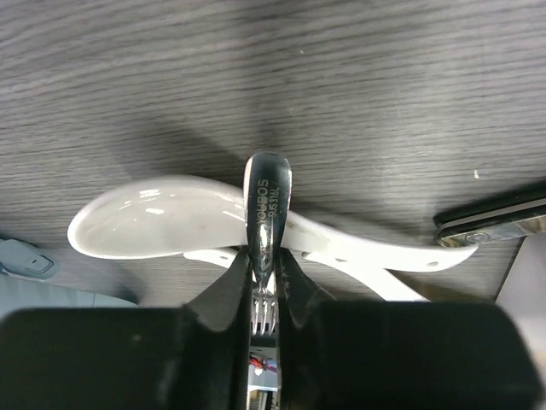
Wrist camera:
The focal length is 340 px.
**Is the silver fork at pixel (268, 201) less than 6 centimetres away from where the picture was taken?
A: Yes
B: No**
B

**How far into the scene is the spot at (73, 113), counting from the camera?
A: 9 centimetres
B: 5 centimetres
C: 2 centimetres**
A

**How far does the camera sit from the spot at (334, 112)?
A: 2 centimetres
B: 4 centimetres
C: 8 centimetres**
C

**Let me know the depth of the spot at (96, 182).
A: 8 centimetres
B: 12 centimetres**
B

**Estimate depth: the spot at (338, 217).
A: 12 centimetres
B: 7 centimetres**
A

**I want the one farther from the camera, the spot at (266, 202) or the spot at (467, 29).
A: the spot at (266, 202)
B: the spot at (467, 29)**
A

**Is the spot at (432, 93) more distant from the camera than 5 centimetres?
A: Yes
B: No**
A

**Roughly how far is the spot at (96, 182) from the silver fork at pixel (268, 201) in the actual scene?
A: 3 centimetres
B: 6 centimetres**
B

